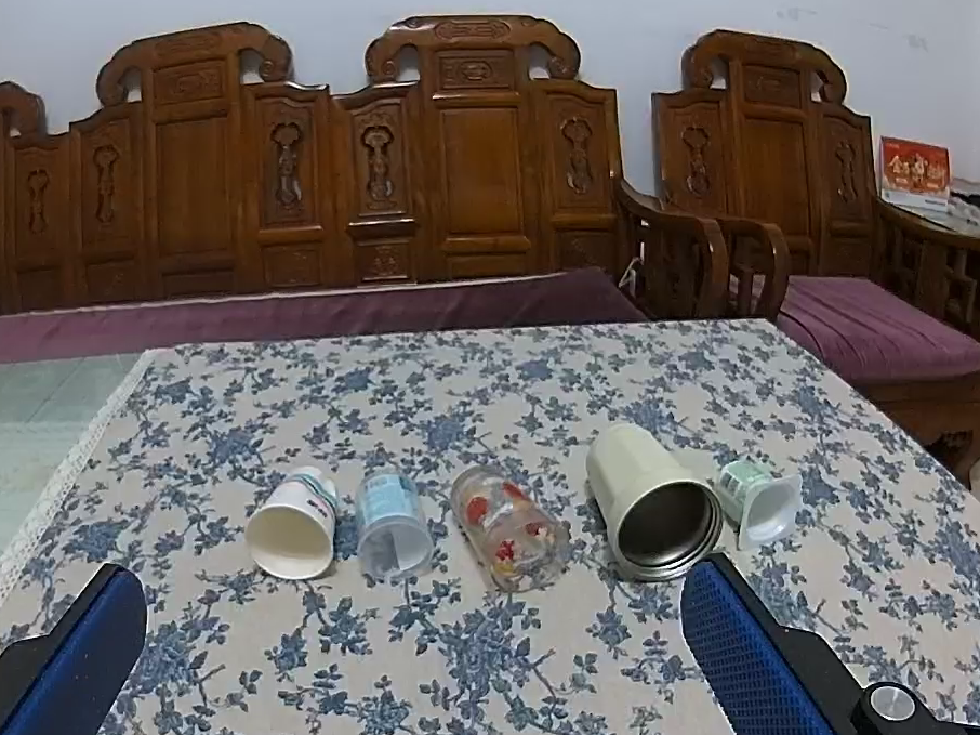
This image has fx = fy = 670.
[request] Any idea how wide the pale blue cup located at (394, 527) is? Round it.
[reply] roughly 0.05 m
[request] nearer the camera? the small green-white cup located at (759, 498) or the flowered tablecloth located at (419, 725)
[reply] the flowered tablecloth
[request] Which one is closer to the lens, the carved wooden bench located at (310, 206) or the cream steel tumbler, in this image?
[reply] the cream steel tumbler
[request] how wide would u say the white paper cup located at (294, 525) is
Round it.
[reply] roughly 0.07 m
